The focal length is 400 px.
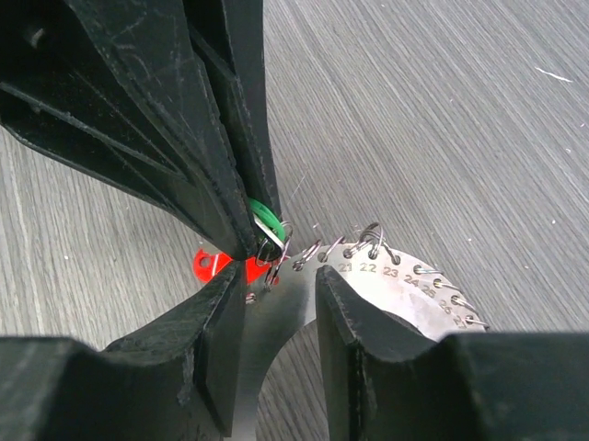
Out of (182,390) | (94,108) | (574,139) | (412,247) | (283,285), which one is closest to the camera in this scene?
(182,390)

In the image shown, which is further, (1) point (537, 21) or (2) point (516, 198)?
(1) point (537, 21)

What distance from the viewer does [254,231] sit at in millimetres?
120

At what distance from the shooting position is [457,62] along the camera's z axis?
0.273 meters

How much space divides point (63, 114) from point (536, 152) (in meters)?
0.256

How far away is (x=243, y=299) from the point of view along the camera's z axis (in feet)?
0.449

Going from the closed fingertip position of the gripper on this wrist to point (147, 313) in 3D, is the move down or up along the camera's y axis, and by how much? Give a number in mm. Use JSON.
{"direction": "down", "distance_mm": 26}

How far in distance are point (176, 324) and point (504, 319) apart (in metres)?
0.179

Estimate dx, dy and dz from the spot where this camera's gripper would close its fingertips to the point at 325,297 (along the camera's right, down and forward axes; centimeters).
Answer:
(1.4, 0.1, -4.0)

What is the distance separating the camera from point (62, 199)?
0.213 metres

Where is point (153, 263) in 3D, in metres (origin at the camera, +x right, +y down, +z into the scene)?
(-0.072, 0.022, 0.202)

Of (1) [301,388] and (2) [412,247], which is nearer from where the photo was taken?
(1) [301,388]

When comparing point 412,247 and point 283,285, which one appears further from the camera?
point 412,247

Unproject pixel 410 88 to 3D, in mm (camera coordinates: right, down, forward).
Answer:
(76, -86, 261)

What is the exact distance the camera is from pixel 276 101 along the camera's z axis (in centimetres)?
24.9

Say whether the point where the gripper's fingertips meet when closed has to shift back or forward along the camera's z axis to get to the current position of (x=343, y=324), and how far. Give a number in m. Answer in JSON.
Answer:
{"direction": "back", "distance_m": 0.061}

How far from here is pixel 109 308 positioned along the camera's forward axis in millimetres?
192

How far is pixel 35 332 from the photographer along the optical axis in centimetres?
18.5

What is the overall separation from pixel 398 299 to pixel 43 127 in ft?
0.477

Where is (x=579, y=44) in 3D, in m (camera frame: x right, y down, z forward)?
(0.204, -0.126, 0.288)

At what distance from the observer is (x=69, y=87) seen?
0.304 ft

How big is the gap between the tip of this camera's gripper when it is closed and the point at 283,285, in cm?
1.5

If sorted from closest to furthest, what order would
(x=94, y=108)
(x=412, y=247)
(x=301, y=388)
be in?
(x=94, y=108) → (x=301, y=388) → (x=412, y=247)

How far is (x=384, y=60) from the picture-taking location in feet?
0.883

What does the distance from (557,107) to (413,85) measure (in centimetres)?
9.5

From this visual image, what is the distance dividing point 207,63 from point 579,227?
232mm
